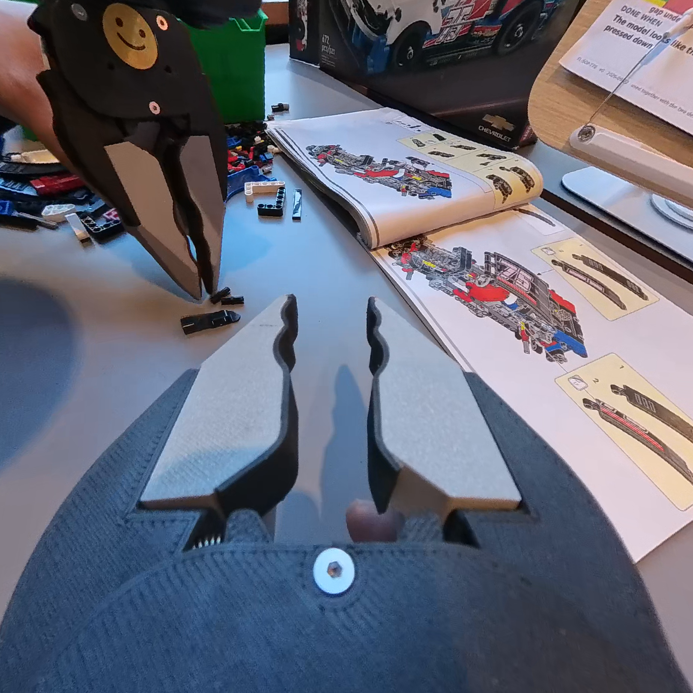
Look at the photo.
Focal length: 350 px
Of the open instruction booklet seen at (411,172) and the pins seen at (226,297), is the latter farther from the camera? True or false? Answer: false
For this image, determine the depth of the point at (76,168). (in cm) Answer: It's 16.7 cm away.
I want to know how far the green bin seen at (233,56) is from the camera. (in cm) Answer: It's roughly 36.4 cm from the lens.
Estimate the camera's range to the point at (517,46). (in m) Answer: Depth: 0.374 m.
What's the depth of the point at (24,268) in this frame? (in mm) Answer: It's roughly 251 mm from the lens.
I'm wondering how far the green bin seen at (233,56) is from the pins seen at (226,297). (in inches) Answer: Roughly 12.3 in.
